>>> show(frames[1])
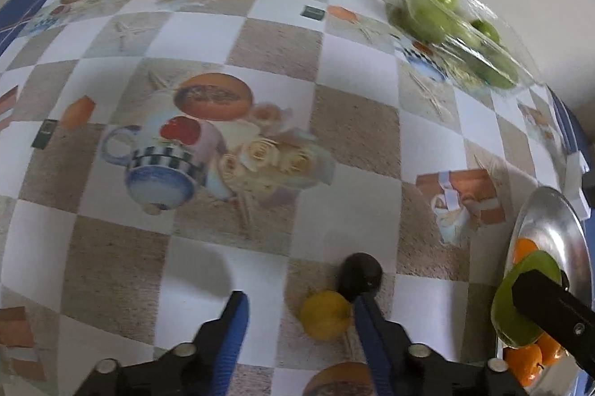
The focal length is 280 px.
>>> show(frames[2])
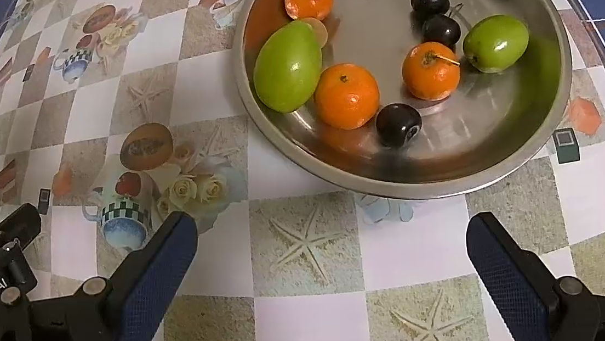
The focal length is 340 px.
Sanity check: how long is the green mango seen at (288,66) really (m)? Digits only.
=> 0.057
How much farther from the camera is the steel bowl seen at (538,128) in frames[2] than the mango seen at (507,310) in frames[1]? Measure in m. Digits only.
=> 0.071
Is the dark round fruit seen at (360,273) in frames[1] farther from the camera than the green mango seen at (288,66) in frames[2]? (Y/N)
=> N
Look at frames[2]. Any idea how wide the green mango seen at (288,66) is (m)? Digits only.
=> 0.039
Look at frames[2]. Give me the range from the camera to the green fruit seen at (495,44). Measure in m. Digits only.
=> 0.196
